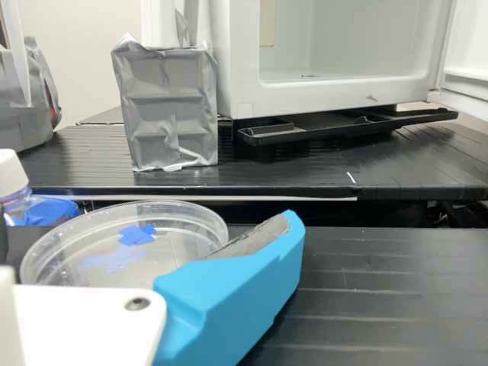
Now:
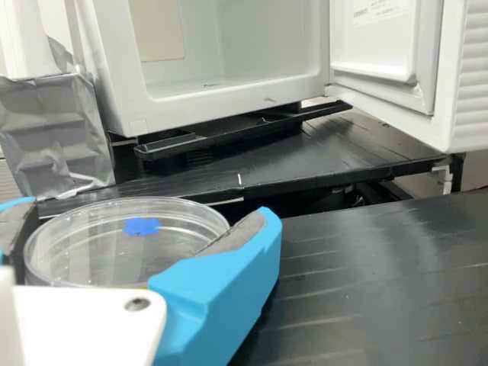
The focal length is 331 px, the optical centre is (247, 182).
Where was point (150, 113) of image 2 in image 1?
[258, 98]
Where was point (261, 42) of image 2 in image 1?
[360, 37]
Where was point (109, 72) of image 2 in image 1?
[229, 51]
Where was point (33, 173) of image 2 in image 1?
[146, 142]
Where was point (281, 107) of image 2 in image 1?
[377, 108]
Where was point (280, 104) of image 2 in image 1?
[379, 104]
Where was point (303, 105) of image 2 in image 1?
[398, 109]
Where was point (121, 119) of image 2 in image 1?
[231, 100]
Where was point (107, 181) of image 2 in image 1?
[211, 160]
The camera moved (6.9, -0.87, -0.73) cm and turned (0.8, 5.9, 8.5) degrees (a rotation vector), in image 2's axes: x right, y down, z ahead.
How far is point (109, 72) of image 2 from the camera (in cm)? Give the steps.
Same point in image 1: (229, 51)
Lens distortion: small
With the camera's turn undone = (229, 51) rotated by (-0.8, -5.9, -8.5) degrees = (176, 61)
Parallax in x = 176 - 109 = 67 px
Pixels from centre = 176 - 247 = -71 px
Depth = (focal length * move right - pixels from centre * move ahead) / parallax = (331 * 6.9 - (-71) * (-0.73)) / 67 = (2283.9 - 51.83) / 67 = 2232.07 / 67 = 33.3 cm
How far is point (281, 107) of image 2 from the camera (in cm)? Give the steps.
Same point in image 1: (377, 108)
Lens distortion: small
With the camera's turn undone = (377, 108) rotated by (-0.8, -5.9, -8.5) degrees = (327, 100)
Parallax in x = 327 - 281 = 46 px
Pixels from centre = 327 - 247 = 80 px
Depth = (focal length * move right - pixels from centre * move ahead) / parallax = (331 * 6.9 - 80 * (-0.73)) / 46 = (2283.9 - (-58.4)) / 46 = 2342.3 / 46 = 50.9 cm
